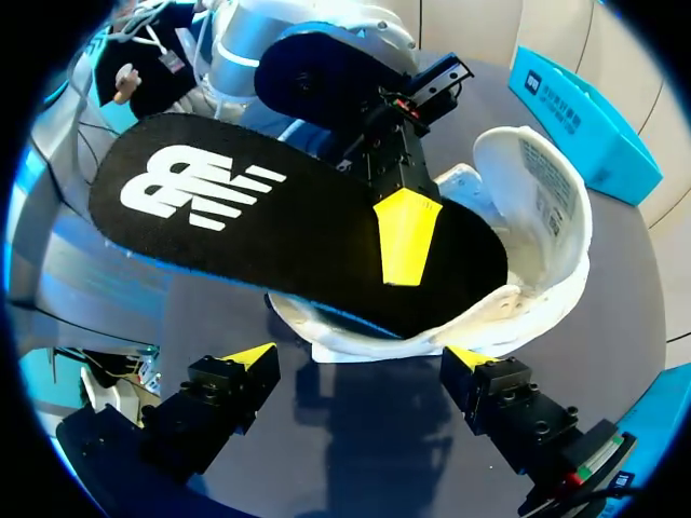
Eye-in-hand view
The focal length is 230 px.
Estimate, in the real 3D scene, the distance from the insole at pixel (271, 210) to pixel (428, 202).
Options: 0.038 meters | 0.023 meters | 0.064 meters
0.064 meters
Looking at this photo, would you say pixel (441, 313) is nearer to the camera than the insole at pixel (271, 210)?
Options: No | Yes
No
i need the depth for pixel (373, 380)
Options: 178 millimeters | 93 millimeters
178 millimeters
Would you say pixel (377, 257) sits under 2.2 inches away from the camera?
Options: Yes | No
No
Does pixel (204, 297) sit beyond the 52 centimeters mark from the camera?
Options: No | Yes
No
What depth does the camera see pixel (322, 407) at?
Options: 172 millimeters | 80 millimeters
172 millimeters
